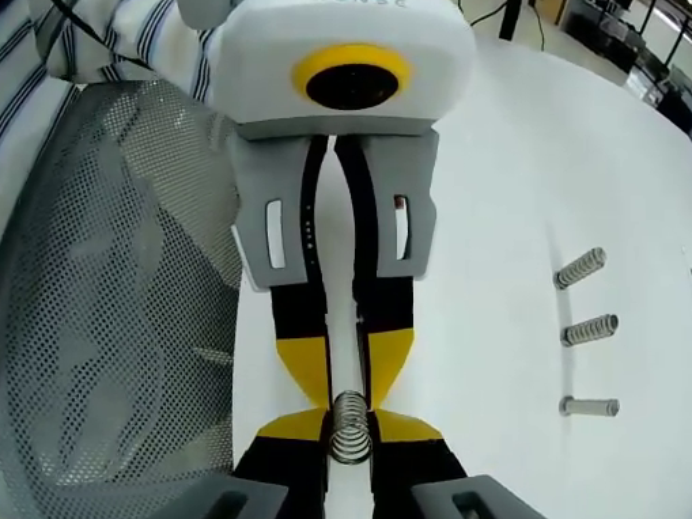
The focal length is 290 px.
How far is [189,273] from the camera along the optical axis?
0.708 feet

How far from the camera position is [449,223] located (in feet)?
0.732

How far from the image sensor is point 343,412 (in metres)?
0.109

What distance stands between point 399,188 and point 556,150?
0.950 feet

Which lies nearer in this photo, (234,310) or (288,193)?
(288,193)

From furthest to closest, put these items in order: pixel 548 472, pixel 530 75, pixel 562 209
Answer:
pixel 530 75
pixel 562 209
pixel 548 472

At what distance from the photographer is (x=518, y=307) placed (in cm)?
19.1

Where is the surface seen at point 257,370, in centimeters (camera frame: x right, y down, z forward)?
(-6.3, 7.8, 18.8)

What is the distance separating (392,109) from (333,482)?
0.692ft

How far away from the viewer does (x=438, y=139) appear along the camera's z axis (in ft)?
0.358

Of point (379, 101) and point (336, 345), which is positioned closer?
point (379, 101)

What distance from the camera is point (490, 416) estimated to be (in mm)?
162

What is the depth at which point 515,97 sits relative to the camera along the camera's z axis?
0.297m

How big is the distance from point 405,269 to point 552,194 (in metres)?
0.228

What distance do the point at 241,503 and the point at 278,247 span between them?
8.9 cm

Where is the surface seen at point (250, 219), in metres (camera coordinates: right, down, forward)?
(-0.037, -0.016, 0.107)

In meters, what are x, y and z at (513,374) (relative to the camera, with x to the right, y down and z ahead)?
(0.123, 0.081, 0.172)

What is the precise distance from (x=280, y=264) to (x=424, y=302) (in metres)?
0.124

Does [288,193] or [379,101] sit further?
[288,193]

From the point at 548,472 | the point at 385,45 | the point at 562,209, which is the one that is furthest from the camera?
the point at 562,209

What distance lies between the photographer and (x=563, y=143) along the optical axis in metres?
0.262

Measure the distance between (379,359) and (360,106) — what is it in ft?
0.321

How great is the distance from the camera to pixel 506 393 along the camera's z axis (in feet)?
0.549
